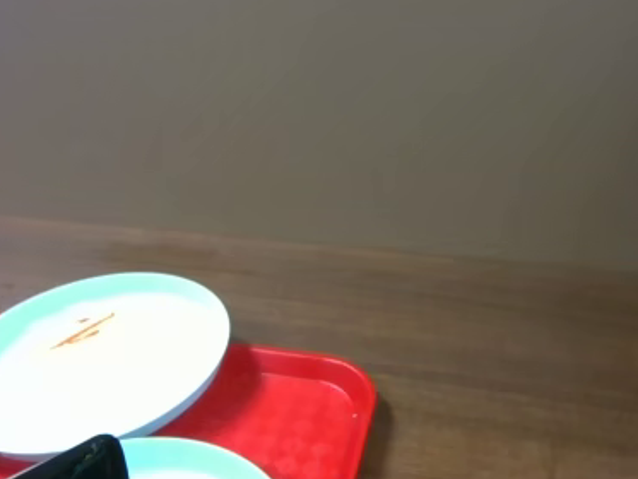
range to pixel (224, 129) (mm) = 623
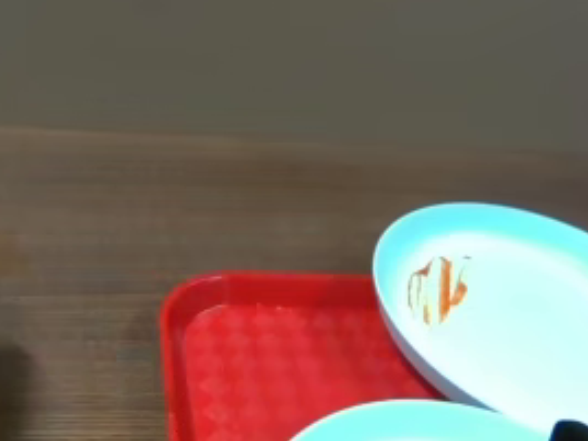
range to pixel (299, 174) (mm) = 579
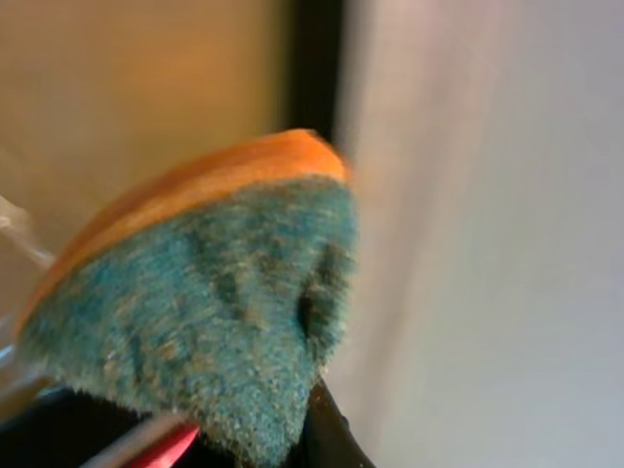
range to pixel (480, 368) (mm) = 521
